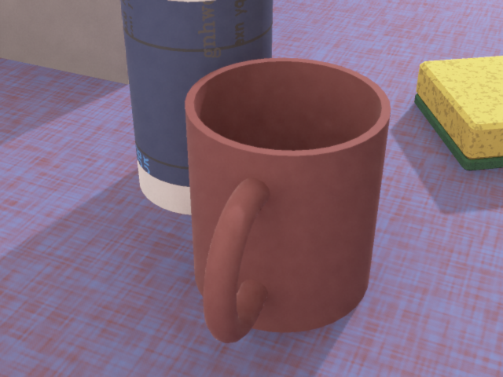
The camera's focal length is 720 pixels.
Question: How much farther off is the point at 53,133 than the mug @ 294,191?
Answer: ~15.0 cm.

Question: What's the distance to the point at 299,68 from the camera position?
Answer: ~27.1 cm.

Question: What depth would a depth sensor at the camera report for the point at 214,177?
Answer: ~23.2 cm.

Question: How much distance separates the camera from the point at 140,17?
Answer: ~27.1 cm.

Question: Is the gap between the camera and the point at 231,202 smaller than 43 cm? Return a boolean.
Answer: True

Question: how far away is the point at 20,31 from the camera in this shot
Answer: ~43.0 cm.

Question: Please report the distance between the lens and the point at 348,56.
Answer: ~45.2 cm.

